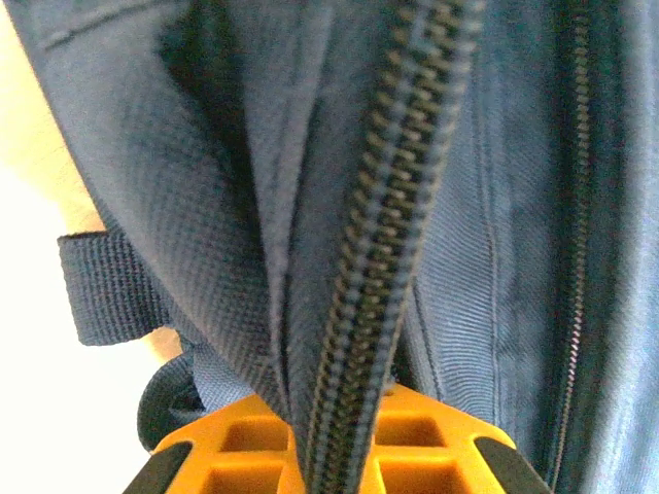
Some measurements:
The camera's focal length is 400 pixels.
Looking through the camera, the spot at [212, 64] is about 6.7 centimetres away.
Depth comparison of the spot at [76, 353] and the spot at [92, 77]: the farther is the spot at [76, 353].
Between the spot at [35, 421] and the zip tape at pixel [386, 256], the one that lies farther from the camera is the spot at [35, 421].
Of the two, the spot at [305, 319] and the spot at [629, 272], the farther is the spot at [629, 272].
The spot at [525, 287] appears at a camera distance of 12.3 centimetres.
